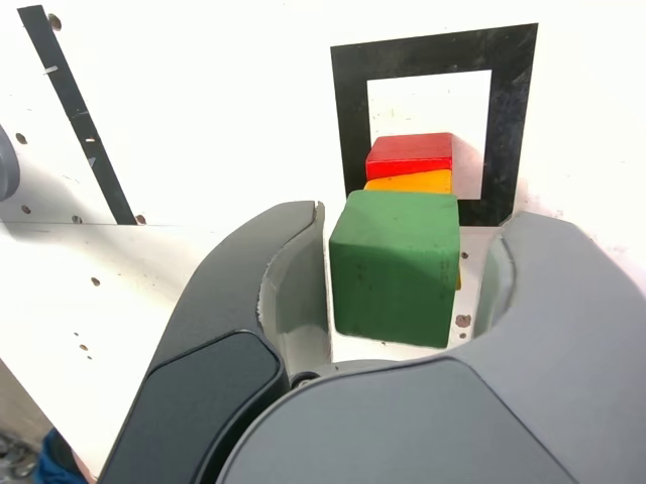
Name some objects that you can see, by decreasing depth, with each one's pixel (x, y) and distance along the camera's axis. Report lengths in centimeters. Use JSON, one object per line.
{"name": "red block", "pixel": [389, 156], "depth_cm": 19.3}
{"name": "yellow block", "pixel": [439, 182], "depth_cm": 17.4}

